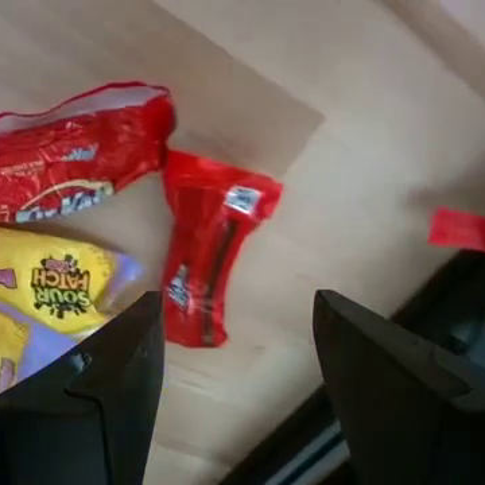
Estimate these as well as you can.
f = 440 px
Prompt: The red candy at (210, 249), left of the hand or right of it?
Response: Left

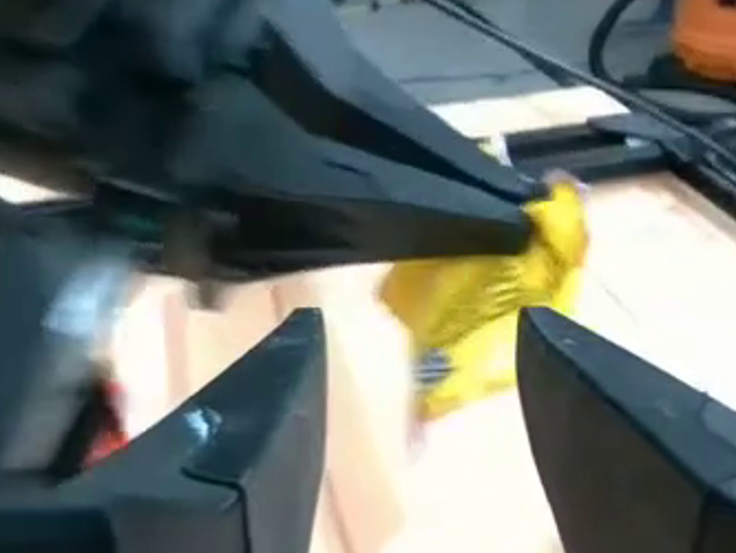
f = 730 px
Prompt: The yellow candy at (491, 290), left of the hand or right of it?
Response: Right

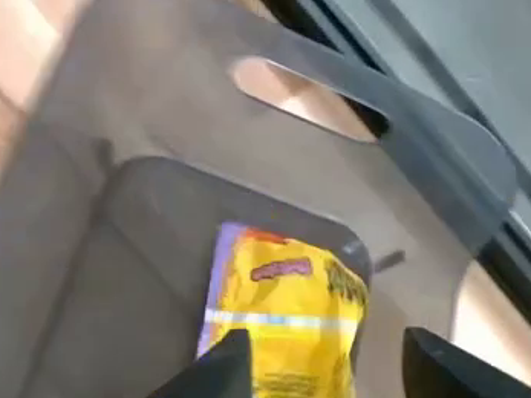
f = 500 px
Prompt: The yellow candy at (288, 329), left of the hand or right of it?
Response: Left

